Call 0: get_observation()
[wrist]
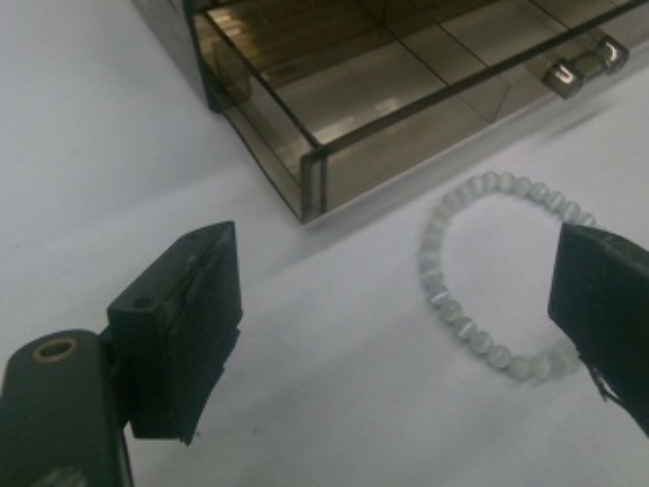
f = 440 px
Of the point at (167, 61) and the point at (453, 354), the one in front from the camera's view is the point at (453, 354).
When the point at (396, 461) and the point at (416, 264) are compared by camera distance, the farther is the point at (416, 264).
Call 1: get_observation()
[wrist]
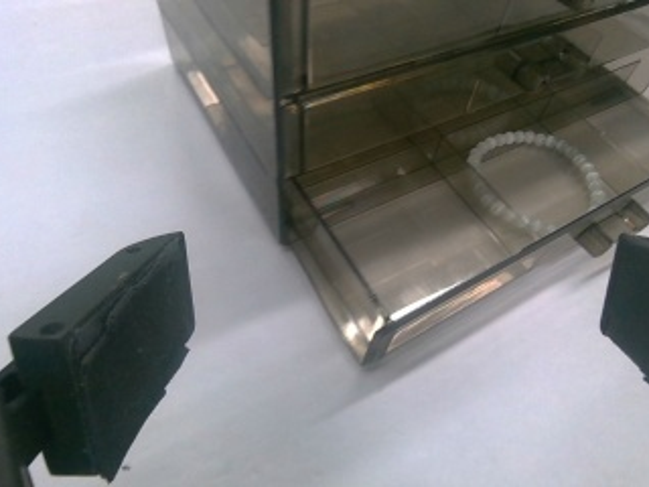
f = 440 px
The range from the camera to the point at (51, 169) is 20 centimeters.
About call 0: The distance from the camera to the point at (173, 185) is 14 centimeters.
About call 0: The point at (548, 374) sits 11 centimeters from the camera.
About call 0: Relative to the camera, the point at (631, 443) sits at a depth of 11 centimeters.
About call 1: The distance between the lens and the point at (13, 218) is 18 centimeters.
